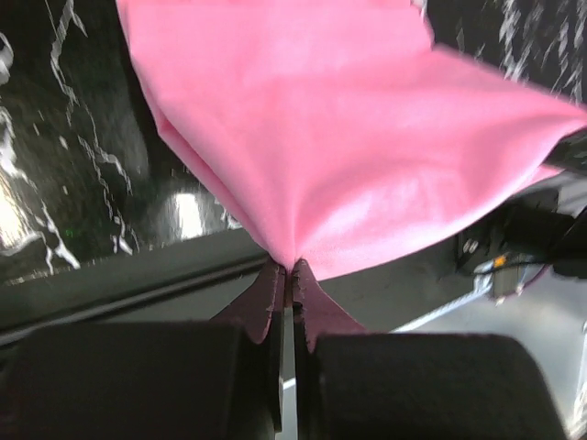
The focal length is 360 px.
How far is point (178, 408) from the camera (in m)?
0.029
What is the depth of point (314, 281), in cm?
11.6
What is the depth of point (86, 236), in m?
0.239
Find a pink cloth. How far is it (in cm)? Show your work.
Location: (355, 142)
Opposite edges: (164, 139), (559, 139)
Apparent size = 559 - 164 = 395 px
Real size ~ 24.5 cm
Distance = focal length * real size / apparent size = 360 * 24.5 / 395 = 22.3 cm
